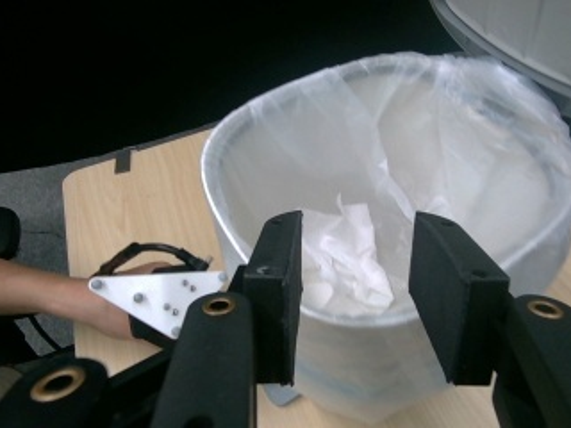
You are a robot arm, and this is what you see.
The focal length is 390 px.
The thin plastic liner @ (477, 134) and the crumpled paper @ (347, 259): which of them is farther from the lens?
crumpled paper
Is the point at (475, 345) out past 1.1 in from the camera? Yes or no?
yes
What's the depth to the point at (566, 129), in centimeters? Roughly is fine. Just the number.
22
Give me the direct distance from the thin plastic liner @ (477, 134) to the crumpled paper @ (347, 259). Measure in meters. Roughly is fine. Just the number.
0.13
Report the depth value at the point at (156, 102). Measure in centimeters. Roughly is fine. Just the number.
128
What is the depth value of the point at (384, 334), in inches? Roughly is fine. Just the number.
7
